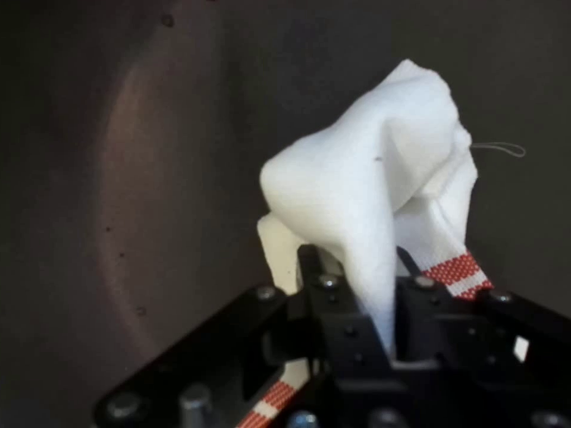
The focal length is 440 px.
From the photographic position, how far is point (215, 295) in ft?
0.635

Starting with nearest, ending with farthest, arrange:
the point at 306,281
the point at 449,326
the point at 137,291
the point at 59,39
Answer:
the point at 449,326 < the point at 306,281 < the point at 59,39 < the point at 137,291

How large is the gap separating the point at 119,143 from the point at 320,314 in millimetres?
114

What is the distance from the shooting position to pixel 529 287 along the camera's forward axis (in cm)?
19.5

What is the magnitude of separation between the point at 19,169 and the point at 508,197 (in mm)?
195

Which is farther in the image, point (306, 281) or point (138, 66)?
point (138, 66)

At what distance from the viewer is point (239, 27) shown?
16.5 cm

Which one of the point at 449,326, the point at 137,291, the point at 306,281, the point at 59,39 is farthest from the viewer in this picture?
the point at 137,291

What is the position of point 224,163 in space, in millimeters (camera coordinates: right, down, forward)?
(-25, -21, 178)

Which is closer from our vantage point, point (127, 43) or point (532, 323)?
point (532, 323)

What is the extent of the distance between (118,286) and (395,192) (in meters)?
0.125

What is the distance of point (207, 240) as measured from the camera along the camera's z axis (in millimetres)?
187

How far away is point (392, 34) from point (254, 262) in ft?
0.351

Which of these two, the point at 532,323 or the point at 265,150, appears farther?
the point at 265,150

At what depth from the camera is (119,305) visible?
192 millimetres

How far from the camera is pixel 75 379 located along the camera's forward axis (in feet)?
0.597

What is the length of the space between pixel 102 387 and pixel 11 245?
74 mm

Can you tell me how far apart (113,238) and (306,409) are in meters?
0.129

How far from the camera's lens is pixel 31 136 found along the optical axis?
0.529ft

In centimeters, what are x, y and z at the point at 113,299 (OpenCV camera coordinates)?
(-7.6, 3.8, 19.1)

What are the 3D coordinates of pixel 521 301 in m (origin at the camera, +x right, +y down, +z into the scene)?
(0.065, 0.024, 0.124)

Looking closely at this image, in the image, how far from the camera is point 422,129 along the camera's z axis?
143mm

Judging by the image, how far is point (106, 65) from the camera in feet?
0.543
